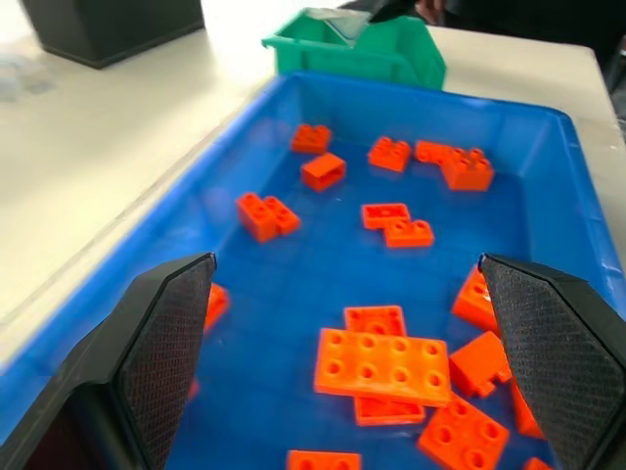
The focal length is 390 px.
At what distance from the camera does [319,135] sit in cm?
32.9

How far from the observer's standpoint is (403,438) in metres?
0.173

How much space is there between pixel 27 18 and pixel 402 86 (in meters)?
0.478

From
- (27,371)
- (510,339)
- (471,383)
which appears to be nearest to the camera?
(510,339)

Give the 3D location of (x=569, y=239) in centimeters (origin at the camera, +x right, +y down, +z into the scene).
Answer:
(14.2, 0.0, 21.1)

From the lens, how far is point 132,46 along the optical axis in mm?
490

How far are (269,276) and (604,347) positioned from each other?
0.190 m

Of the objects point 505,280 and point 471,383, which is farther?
point 471,383

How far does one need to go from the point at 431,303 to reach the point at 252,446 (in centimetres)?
12.3

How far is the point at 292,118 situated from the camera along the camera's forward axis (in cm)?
33.2

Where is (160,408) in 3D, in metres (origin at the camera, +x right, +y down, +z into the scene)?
(-0.026, 0.030, 0.067)

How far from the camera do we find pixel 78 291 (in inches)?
6.16

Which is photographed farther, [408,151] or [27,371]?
[408,151]

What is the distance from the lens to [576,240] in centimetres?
20.3

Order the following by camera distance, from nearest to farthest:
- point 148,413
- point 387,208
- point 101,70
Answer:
point 148,413 → point 387,208 → point 101,70

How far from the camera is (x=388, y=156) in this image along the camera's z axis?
1.022 feet

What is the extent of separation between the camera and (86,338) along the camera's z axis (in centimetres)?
6.3

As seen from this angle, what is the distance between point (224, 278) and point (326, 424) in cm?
10.2

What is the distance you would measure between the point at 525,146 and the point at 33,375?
339 millimetres

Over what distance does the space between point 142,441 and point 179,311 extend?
2.3 cm

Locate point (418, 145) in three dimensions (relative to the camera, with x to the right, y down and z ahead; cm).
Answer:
(8.8, -7.8, 32.0)

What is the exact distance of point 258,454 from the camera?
0.548 feet

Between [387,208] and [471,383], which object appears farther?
[387,208]
